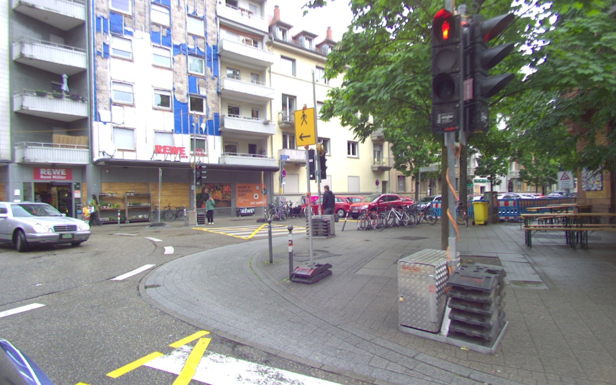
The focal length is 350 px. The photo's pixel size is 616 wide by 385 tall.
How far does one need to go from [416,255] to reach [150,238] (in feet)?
34.0

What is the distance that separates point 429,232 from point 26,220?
1351 centimetres

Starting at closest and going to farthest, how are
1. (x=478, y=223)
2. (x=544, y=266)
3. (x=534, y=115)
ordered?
(x=544, y=266) < (x=478, y=223) < (x=534, y=115)

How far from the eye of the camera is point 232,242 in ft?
40.2

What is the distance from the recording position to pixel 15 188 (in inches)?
733

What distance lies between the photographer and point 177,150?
21.4 metres

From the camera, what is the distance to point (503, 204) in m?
16.6

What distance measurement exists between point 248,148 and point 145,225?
10.7m

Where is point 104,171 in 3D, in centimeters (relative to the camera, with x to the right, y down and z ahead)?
(-1218, -120, 2047)

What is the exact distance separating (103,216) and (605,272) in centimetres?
2248

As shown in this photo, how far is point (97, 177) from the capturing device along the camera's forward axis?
20.2 m

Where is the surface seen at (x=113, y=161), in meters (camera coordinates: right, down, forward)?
(-10.78, -1.68, 19.03)

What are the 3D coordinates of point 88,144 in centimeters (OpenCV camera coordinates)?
(-1301, -274, 2027)

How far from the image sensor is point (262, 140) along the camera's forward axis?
2850 cm

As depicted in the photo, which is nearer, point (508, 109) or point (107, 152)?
point (508, 109)

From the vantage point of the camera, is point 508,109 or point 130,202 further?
point 130,202

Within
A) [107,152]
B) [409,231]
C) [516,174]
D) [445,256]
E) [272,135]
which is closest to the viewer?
[445,256]

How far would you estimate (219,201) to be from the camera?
82.7 feet

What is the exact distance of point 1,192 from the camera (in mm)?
18902

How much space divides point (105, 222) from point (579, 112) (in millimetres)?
21701

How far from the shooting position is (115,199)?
20793mm

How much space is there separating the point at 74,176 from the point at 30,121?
363cm

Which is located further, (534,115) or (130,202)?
(130,202)
